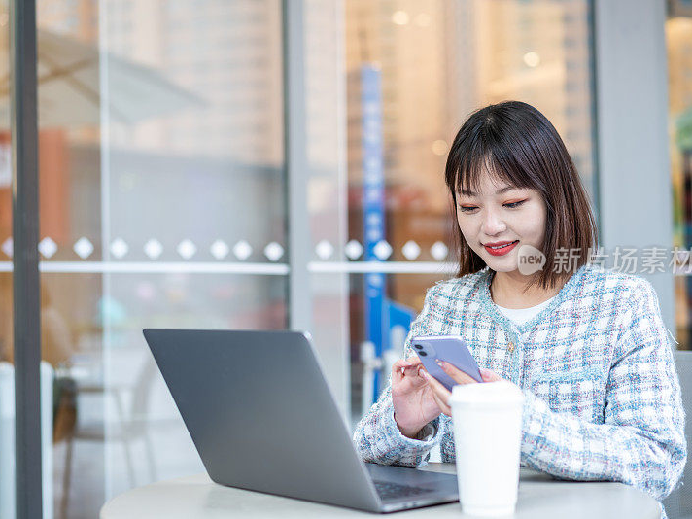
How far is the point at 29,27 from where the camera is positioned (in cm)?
278

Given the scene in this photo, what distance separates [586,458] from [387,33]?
283 centimetres

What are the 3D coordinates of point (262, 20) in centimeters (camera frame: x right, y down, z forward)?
(-33, -93, 347)

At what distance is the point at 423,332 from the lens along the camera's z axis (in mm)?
1685

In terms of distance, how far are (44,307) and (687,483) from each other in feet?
7.13

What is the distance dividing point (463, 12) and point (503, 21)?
0.67 feet

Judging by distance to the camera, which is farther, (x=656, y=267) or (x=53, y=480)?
(x=656, y=267)

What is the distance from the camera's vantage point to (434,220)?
12.6 ft

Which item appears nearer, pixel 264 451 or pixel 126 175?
pixel 264 451

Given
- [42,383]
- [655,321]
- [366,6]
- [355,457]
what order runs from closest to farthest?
[355,457] → [655,321] → [42,383] → [366,6]

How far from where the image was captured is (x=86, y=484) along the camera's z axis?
3.09m

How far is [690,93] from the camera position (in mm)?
4046

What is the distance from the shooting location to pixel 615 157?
12.9 feet

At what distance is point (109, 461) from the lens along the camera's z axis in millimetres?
3127

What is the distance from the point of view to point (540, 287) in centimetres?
155

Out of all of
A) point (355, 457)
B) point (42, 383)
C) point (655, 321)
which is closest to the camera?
point (355, 457)

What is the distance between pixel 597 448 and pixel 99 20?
2.57 metres

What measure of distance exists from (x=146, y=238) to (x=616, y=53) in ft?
7.28

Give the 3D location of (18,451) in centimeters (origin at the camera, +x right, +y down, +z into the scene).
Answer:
(-101, 59, 275)

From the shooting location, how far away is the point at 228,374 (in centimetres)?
116

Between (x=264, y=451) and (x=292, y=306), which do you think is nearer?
(x=264, y=451)

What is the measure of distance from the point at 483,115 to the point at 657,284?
2578mm

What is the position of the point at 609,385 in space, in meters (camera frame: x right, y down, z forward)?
(0.42, 0.20, 1.41)
